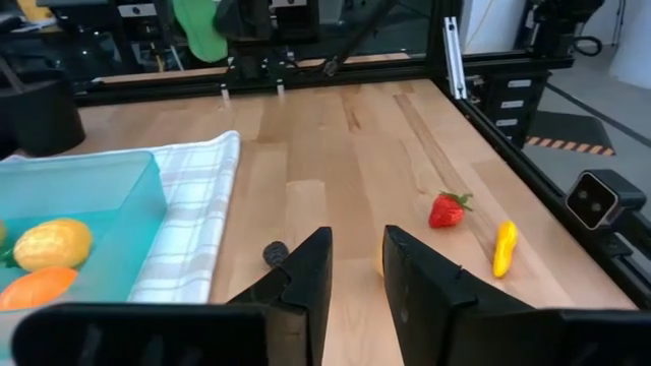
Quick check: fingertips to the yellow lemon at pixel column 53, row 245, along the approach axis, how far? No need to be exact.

6 in.

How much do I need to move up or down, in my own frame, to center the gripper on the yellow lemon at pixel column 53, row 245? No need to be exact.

3 in down.

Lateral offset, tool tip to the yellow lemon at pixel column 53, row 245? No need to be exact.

10 in to the left.

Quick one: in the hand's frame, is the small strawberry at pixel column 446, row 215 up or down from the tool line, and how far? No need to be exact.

3 in down.

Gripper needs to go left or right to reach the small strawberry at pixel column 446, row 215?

Right.

